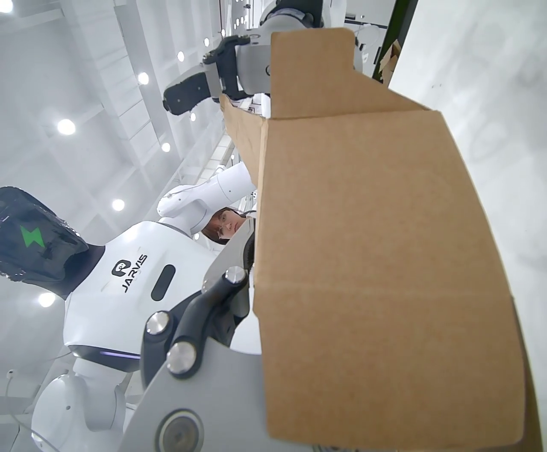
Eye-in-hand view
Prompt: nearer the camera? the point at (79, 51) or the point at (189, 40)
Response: The point at (79, 51) sits closer.

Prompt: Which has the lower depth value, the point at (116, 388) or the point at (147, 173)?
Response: Closer: the point at (116, 388)

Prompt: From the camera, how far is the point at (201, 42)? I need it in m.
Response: Its depth is about 5.00 m.

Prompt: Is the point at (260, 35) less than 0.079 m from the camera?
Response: no

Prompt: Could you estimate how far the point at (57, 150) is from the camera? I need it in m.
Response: 2.89 m, roughly.

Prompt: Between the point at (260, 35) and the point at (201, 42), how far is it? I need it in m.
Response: About 6.77 m.

